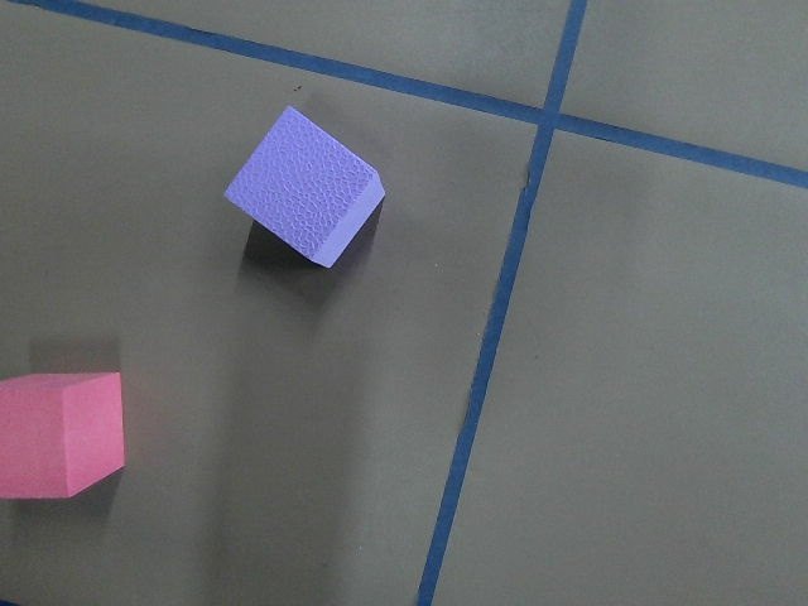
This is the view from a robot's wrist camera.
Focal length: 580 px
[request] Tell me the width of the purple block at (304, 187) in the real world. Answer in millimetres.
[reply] Around 73 millimetres, I'd say.
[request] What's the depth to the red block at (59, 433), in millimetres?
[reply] Roughly 312 millimetres.
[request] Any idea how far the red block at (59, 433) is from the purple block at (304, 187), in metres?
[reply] Best guess: 0.186 metres.
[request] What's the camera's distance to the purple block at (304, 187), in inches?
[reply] Estimated at 12.2 inches.
